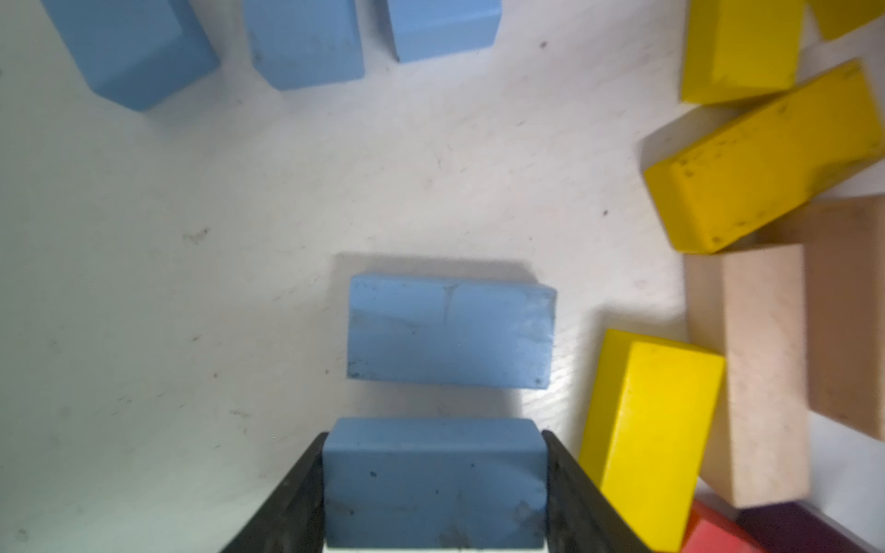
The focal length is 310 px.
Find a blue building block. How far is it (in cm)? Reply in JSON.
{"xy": [302, 33], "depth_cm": 8.3}
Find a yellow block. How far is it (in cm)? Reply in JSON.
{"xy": [656, 388], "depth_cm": 9.3}
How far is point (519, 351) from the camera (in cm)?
9.1
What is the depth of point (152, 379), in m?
0.104
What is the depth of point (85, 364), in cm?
10.4
